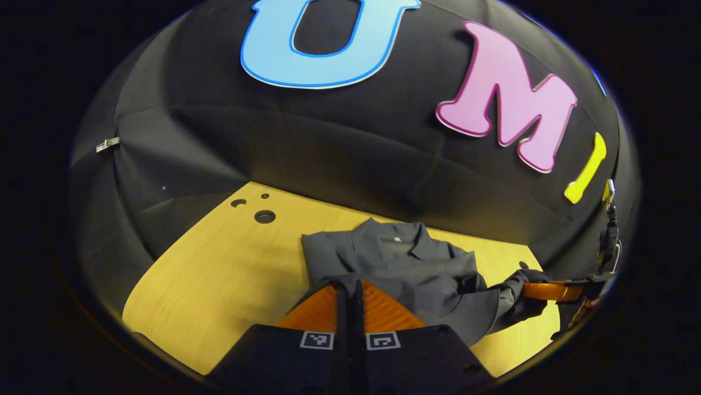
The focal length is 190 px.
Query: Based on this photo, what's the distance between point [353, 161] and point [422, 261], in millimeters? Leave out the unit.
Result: 291
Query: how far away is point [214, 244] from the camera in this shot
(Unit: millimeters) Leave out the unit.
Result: 314
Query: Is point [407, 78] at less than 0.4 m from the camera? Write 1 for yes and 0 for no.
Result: 1
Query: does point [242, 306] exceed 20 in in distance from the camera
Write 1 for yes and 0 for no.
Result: 0
